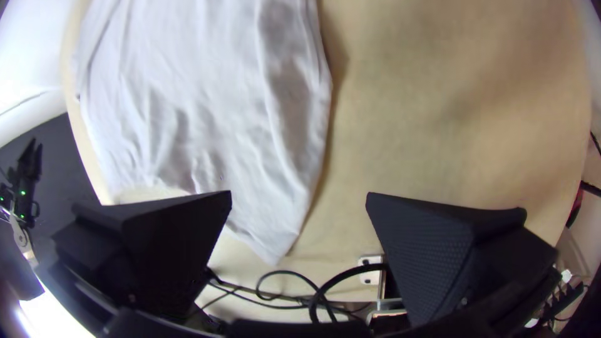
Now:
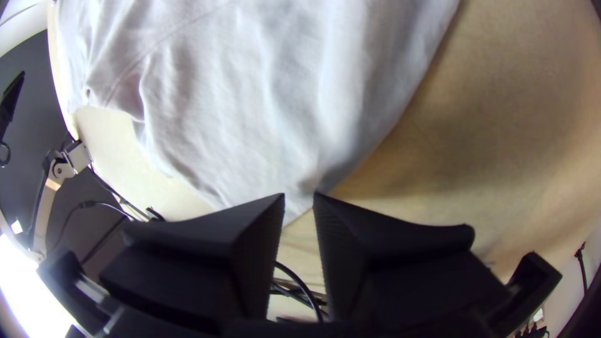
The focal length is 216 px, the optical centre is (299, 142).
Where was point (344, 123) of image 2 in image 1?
[300, 177]
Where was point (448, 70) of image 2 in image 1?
[339, 138]
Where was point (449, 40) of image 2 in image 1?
[334, 124]
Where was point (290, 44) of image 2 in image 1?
[266, 147]
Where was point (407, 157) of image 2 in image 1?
[338, 186]
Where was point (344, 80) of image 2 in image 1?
[293, 158]
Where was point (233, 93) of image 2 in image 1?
[247, 173]
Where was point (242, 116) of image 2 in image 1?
[254, 184]
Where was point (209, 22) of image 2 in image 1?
[225, 139]
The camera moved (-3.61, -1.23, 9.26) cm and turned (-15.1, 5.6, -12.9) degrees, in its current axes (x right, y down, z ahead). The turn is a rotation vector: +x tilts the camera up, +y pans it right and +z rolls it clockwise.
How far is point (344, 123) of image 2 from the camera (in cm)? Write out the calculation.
Same point in image 1: (300, 177)
Lens distortion: small
Without the rotation = (300, 177) rotated by (15.1, -5.6, 12.9) degrees = (278, 117)
Parallax in x = 278 − 344 = -66 px
Pixels from centre = 278 − 299 = -21 px
Depth = (focal length × move right − pixels from centre × move ahead) ÷ parallax = (216 × (-3.61) − (-21) × 9.26) ÷ (-66) = (-779.76 − (-194.46)) ÷ (-66) = -585.3 ÷ (-66) = 8.9 cm
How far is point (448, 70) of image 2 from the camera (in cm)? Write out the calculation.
Same point in image 1: (339, 138)
Lens distortion: too large to triangulate
Depth by eye ≈ 6.2 cm
